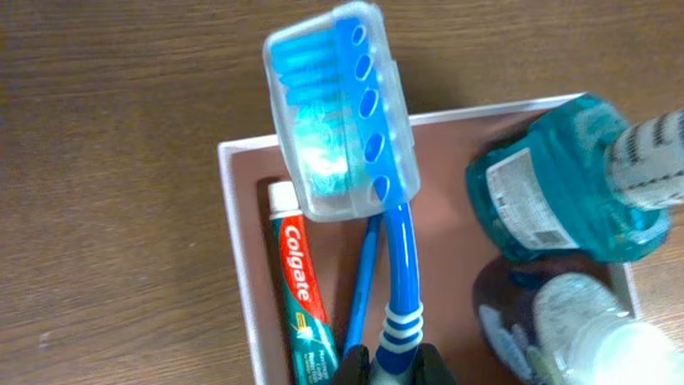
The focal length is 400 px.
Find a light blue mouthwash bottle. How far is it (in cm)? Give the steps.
Position in the image: (575, 190)
Edges: (566, 102), (661, 243)
Size in pixels = √((661 − 566)² + (243 − 102)²) = 170 px
Real size ≈ 7.4 cm
Depth = focal length × real size / size in pixels = 400 × 7.4 / 170 = 17.4 cm
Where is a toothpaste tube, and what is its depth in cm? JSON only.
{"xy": [314, 357], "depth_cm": 25.6}
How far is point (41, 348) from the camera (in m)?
0.242
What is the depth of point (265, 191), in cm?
27.3
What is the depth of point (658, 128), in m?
0.136
